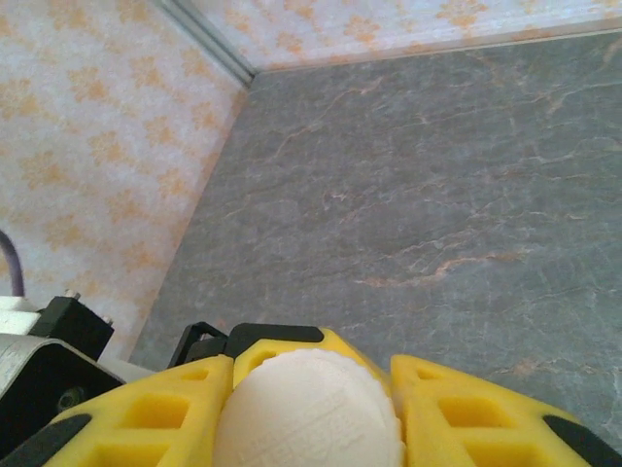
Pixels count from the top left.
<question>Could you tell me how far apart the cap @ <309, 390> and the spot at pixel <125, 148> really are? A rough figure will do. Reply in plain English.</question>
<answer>The cap @ <309, 390> and the spot at pixel <125, 148> sit about 64 centimeters from each other.</answer>
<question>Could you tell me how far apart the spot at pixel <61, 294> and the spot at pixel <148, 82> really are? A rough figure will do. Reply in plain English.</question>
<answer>The spot at pixel <61, 294> and the spot at pixel <148, 82> sit about 37 centimeters from each other.</answer>
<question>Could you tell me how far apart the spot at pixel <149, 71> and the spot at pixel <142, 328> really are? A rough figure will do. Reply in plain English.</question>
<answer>The spot at pixel <149, 71> and the spot at pixel <142, 328> sit about 43 centimeters from each other.</answer>
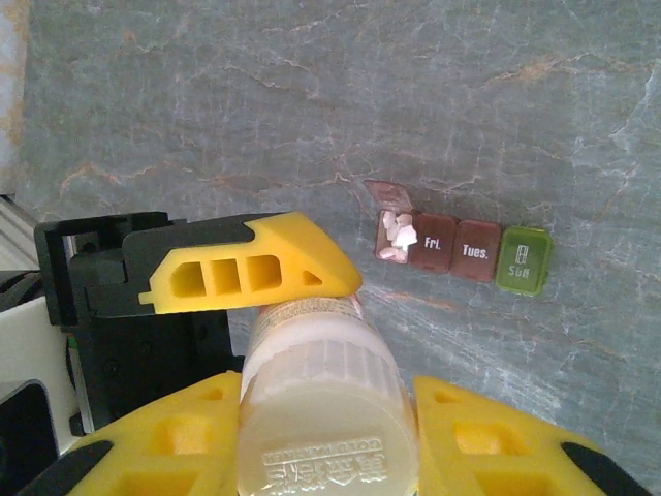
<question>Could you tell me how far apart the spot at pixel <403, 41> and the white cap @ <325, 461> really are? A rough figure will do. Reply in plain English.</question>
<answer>The spot at pixel <403, 41> and the white cap @ <325, 461> sit about 28 centimeters from each other.</answer>
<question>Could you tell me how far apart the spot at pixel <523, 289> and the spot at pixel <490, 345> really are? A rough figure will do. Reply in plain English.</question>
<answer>The spot at pixel <523, 289> and the spot at pixel <490, 345> sit about 6 centimeters from each other.</answer>
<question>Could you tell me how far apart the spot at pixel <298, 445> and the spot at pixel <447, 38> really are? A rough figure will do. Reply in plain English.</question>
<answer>The spot at pixel <298, 445> and the spot at pixel <447, 38> sit about 28 centimeters from each other.</answer>
